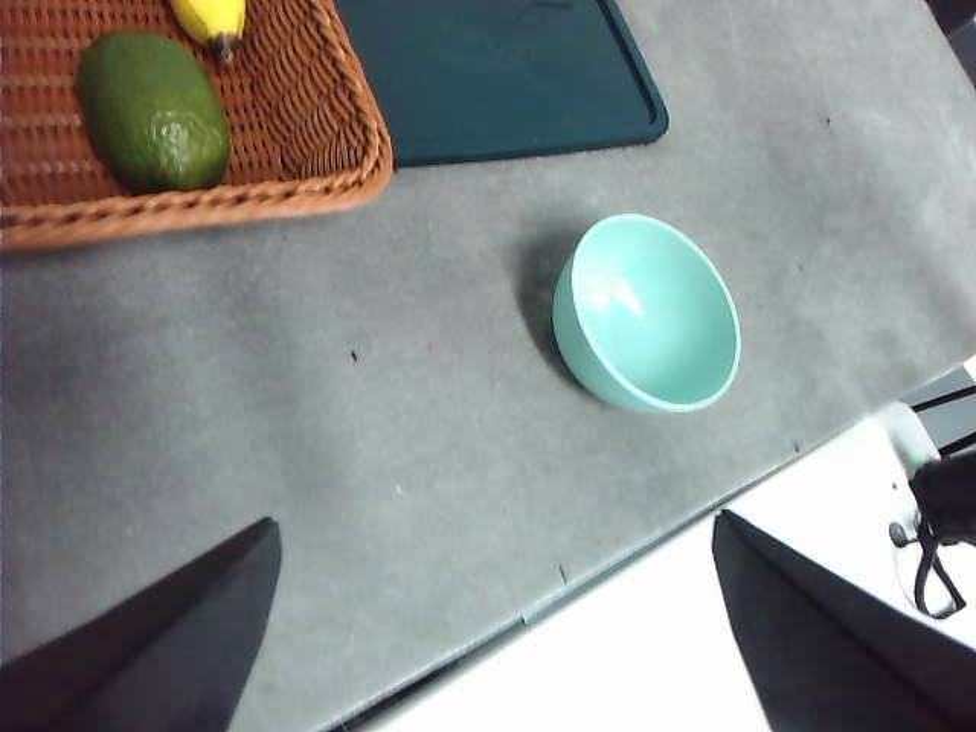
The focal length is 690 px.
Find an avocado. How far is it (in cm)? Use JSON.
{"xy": [157, 128], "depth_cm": 28.0}
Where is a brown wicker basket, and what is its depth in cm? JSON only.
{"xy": [313, 153], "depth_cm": 35.1}
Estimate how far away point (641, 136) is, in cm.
51.8
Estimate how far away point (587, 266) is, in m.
0.438
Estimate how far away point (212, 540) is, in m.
0.297
